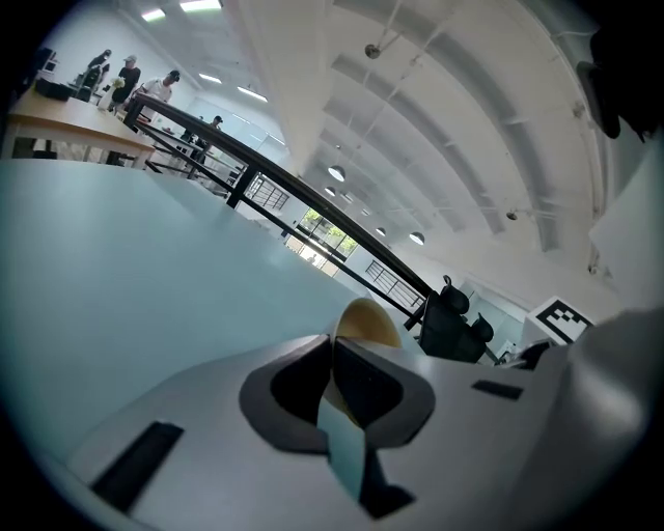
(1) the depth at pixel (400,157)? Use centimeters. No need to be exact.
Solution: 342 centimeters
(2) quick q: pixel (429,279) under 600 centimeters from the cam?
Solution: yes
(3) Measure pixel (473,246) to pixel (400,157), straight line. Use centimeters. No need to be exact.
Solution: 322 centimeters
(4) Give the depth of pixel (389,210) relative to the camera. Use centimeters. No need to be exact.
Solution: 562 centimeters
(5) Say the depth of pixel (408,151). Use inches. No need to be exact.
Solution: 123 inches
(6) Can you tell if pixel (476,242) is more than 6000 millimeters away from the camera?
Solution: no
